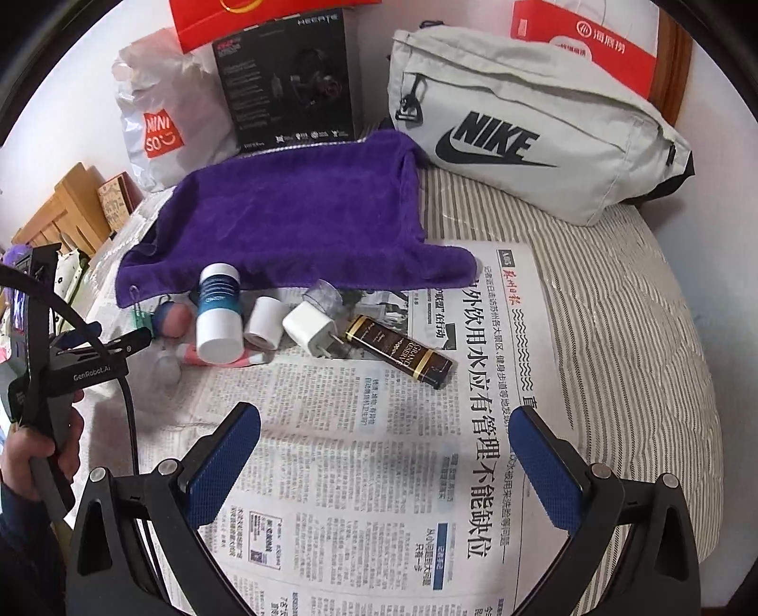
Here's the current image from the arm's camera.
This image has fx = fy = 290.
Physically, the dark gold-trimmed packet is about eight centimetres in length.
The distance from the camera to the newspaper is sixteen centimetres.
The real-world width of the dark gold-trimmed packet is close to two centimetres.
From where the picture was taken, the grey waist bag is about twenty-four centimetres away.
